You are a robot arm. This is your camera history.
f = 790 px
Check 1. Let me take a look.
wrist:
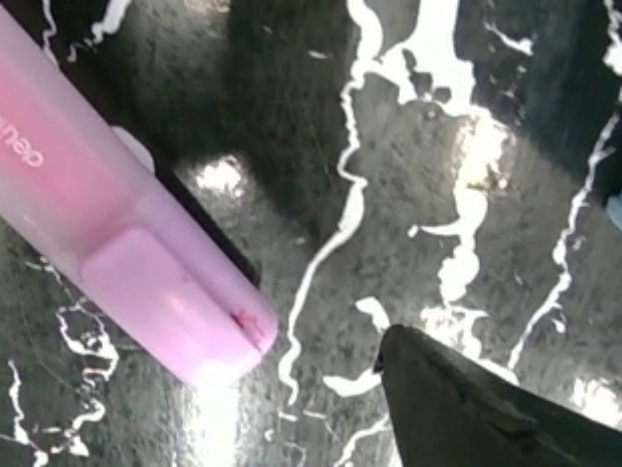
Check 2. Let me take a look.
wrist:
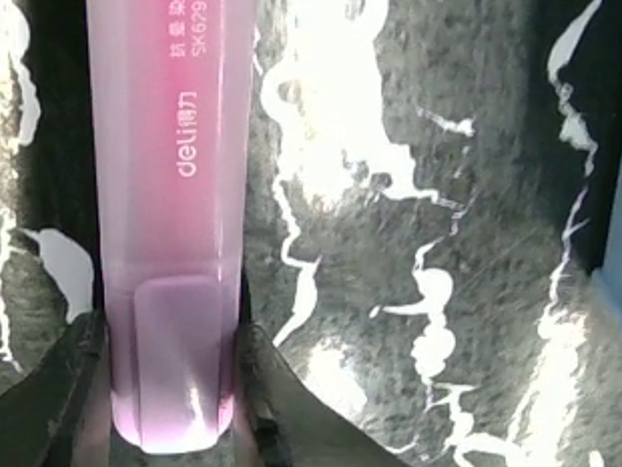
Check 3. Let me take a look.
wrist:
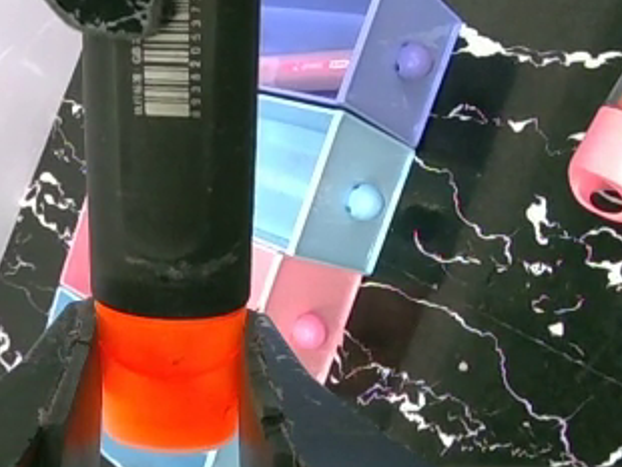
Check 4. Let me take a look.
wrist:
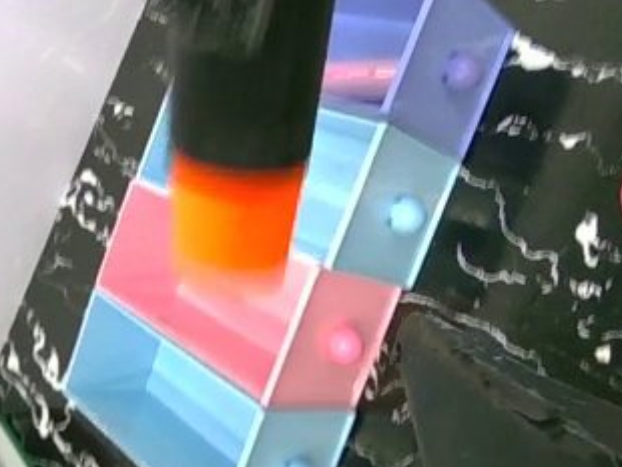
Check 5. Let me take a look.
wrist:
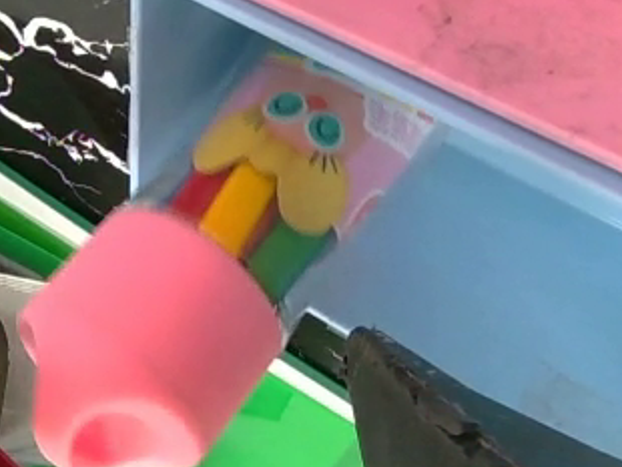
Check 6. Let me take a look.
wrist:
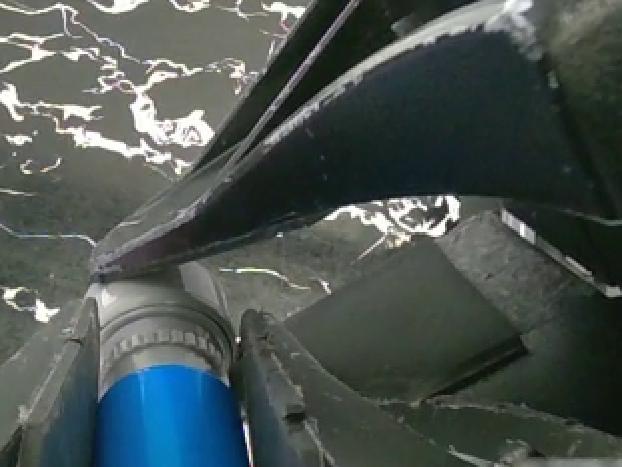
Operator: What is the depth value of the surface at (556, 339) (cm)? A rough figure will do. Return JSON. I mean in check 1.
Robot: {"estimate_cm": 20}
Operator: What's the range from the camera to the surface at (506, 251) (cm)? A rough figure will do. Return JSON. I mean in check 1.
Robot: {"estimate_cm": 18}
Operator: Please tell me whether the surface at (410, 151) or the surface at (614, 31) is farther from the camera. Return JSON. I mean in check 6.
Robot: {"estimate": "surface at (410, 151)"}
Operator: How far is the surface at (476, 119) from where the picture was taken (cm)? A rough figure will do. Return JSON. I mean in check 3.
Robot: {"estimate_cm": 42}
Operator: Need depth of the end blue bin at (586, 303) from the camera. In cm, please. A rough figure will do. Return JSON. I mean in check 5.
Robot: {"estimate_cm": 20}
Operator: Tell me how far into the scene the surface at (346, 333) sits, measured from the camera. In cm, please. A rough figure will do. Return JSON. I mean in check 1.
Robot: {"estimate_cm": 18}
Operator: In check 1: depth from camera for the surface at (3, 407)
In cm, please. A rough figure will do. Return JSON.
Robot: {"estimate_cm": 16}
